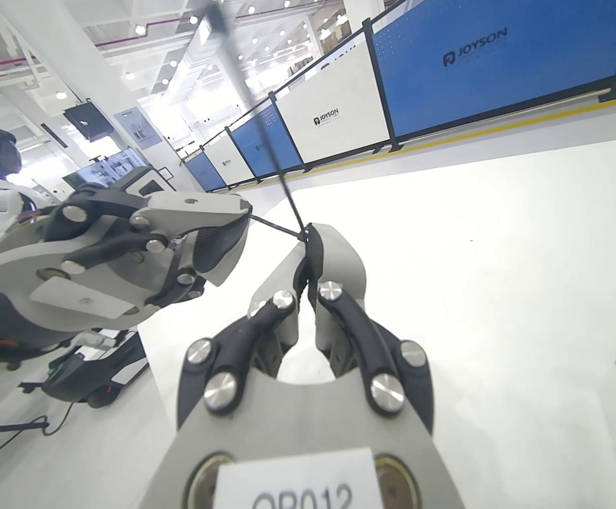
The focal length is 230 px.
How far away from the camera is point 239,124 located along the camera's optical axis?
3.45 m

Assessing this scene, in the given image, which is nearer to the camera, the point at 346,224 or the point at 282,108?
the point at 346,224

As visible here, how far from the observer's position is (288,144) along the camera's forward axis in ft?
10.32

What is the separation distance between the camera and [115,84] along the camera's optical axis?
3.94 meters

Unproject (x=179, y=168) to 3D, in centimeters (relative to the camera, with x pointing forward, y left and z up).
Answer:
(489.5, 301.5, 170.0)

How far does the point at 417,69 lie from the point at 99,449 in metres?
3.37

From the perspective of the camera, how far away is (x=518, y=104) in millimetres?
1695

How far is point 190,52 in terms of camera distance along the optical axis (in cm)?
517.5

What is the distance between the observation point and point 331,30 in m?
5.18

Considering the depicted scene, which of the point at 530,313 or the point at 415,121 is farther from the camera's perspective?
the point at 415,121

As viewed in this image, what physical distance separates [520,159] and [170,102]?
722.4 cm

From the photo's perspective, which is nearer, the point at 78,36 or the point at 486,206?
the point at 486,206

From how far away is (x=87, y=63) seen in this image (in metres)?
3.66

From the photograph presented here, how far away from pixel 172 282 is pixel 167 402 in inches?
8.85

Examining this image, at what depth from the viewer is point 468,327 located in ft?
0.65

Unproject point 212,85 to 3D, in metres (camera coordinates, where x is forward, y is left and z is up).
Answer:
(5.402, 2.480, 3.981)

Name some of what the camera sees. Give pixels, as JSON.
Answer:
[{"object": "black zip tie", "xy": [269, 144]}]

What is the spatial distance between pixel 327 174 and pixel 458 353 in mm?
2673
